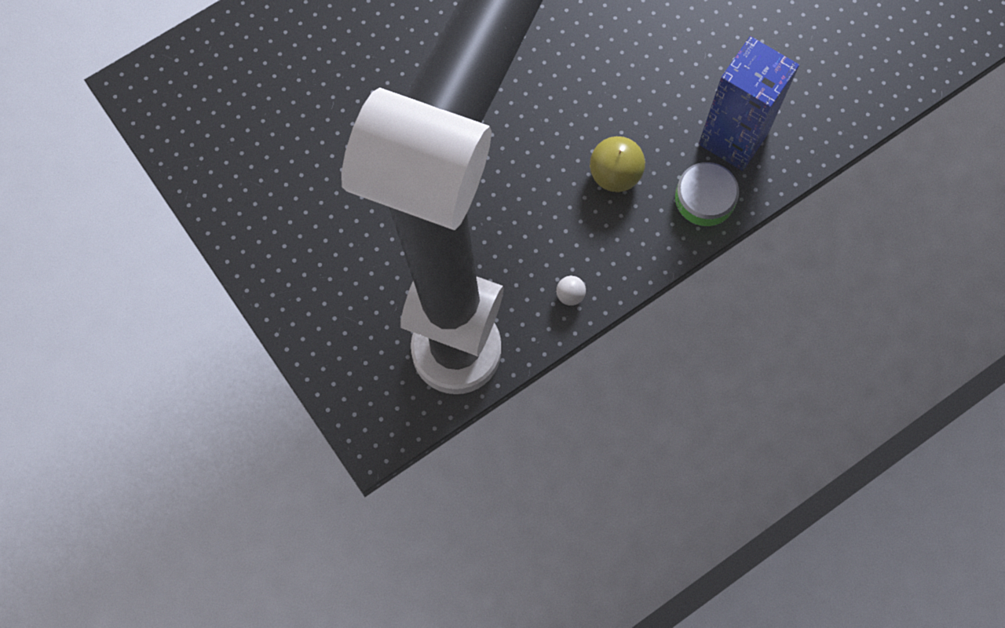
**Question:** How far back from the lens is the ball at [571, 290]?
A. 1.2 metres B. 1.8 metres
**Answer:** B

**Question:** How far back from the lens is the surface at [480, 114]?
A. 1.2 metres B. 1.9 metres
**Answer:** A

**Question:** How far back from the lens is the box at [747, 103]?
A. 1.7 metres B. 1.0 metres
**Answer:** A

